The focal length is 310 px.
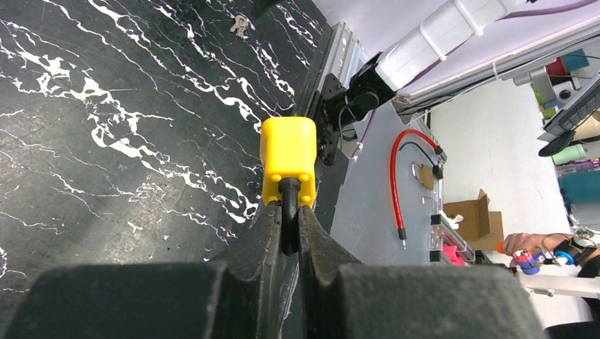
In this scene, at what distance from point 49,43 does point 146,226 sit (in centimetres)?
20.4

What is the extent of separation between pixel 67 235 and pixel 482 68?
84.2 centimetres

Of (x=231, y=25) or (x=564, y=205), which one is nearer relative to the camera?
(x=231, y=25)

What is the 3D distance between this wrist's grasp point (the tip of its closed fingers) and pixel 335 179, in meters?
0.43

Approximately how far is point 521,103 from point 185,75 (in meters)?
3.02

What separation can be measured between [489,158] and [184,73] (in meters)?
2.72

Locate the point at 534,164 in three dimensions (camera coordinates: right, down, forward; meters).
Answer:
(1.779, -0.056, 2.240)

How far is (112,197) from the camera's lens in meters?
0.31

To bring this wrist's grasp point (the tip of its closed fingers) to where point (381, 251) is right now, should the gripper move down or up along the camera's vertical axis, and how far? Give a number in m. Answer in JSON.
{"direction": "down", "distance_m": 0.147}

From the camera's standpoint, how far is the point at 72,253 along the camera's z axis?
10.70 inches

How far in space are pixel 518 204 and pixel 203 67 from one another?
248.7cm

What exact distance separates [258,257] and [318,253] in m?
0.02

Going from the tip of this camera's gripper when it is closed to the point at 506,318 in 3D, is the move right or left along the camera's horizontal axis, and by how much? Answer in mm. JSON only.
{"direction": "right", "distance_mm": 24}

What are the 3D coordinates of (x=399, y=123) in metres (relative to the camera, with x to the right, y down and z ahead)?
(0.291, -0.137, 0.848)

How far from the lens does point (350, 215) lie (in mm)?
584

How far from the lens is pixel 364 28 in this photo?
0.75 meters

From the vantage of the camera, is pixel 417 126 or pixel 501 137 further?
pixel 501 137

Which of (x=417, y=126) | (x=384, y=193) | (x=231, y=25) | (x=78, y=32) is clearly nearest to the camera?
(x=78, y=32)

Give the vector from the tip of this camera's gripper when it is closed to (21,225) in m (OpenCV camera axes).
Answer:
(-0.225, 0.027, 0.103)

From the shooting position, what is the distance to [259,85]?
0.49 m

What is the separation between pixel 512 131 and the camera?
8.140ft

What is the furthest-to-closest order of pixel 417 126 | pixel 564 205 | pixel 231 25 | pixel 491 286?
pixel 564 205, pixel 417 126, pixel 231 25, pixel 491 286

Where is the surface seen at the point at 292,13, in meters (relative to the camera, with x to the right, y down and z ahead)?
(-0.004, -0.318, 0.609)

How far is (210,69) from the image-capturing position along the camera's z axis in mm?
430

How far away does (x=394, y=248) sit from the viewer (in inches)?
26.50

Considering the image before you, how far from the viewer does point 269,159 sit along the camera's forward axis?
0.14 m

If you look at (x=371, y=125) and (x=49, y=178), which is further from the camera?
(x=371, y=125)
